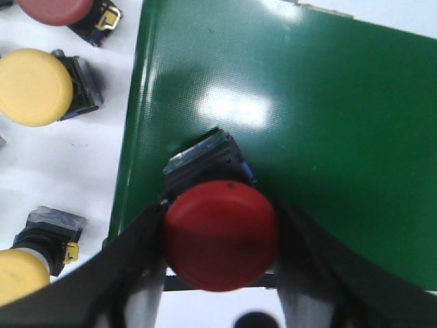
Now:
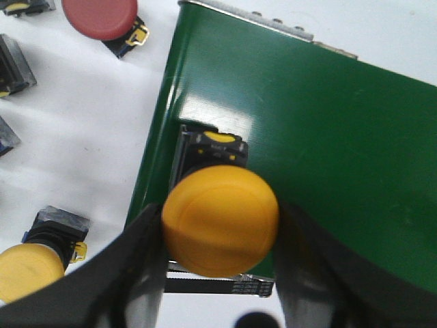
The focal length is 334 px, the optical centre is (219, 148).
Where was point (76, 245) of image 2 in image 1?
[68, 246]
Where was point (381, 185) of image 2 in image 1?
[392, 164]
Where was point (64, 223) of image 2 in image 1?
[56, 223]
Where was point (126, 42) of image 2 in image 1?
[96, 26]
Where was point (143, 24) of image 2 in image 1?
[112, 5]
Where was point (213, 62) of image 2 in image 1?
[187, 40]
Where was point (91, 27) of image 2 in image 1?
[46, 13]
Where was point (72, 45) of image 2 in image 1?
[46, 36]
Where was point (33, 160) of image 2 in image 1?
[21, 161]
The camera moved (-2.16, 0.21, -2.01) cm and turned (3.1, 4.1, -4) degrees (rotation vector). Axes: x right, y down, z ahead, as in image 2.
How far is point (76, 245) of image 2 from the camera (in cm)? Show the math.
In image 1: (68, 246)
Lens distortion: small
Without the rotation = (68, 246) rotated by (-3.1, -4.1, 4) degrees = (28, 258)
Disparity in x = 28 - 76 = -48 px
Pixels from centre = 28 - 219 = -191 px
Depth = (focal length · move right - pixels from centre · move ahead) / disparity = (334 · (-2.16) - (-191) · (-2.01)) / (-48) = (-721.44 - 383.91) / (-48) = -1105.35 / (-48) = 23.0 cm
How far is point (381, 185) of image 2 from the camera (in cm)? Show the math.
In image 1: (392, 164)
Lens distortion: small
Without the rotation = (392, 164) rotated by (-3.1, -4.1, 4) degrees = (361, 192)
Disparity in x = 361 - 381 = -20 px
Pixels from centre = 361 - 219 = 142 px
Depth = (focal length · move right - pixels from centre · move ahead) / disparity = (334 · (-2.16) - 142 · (-2.01)) / (-20) = (-721.44 - (-285.42)) / (-20) = -436.02 / (-20) = 21.8 cm
